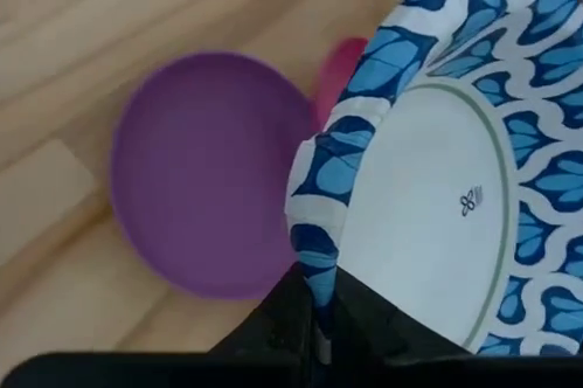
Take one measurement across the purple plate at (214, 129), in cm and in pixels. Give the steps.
Real size ≈ 18.7 cm
Edges: (190, 290), (225, 53)
Size in pixels = √((225 − 190)² + (290 − 53)²) = 240 px
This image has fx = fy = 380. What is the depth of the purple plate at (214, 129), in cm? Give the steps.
Distance from the camera = focal length × real size ÷ size in pixels = 380 × 18.7 ÷ 240 = 29.6 cm
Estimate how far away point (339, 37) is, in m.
0.392
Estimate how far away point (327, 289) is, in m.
0.085
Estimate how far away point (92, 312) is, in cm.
26.5
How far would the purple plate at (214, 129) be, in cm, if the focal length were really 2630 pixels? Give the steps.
Distance from the camera = focal length × real size ÷ size in pixels = 2630 × 18.7 ÷ 240 = 204.9 cm
